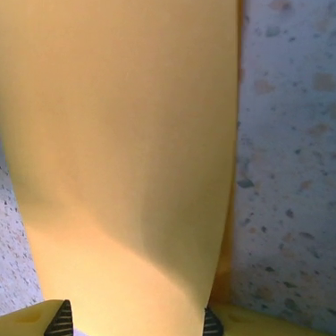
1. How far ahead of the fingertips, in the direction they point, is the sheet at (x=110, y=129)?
Roughly 2 cm.
